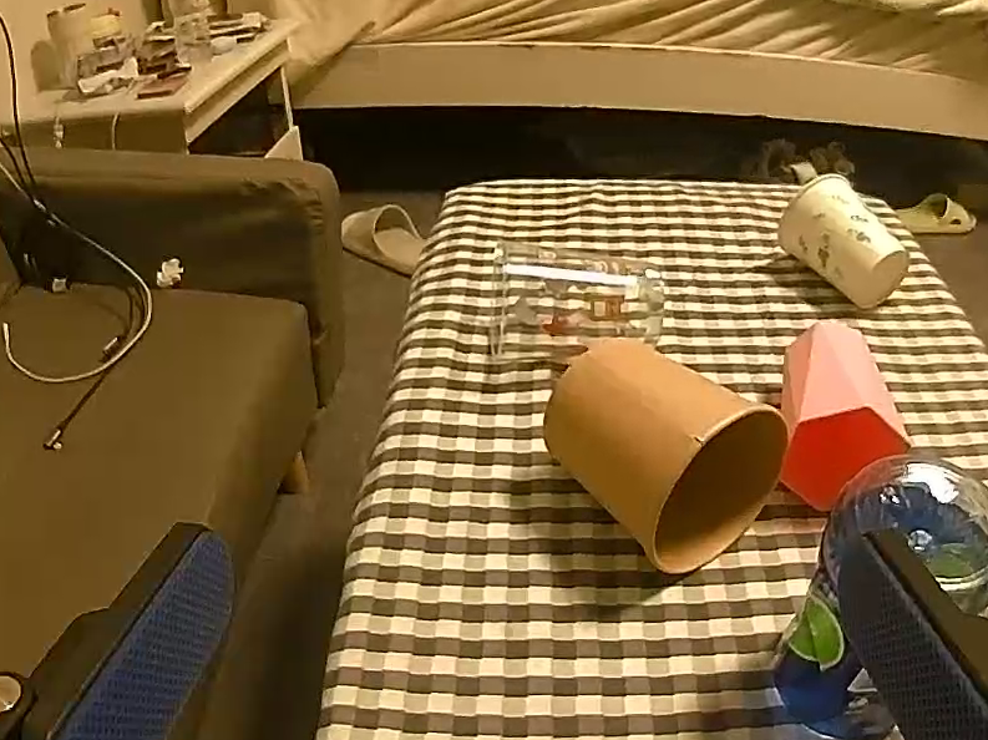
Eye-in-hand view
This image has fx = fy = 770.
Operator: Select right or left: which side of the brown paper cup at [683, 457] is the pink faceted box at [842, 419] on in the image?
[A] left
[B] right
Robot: [B] right
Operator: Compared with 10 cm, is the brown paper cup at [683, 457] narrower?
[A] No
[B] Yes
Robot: [B] Yes
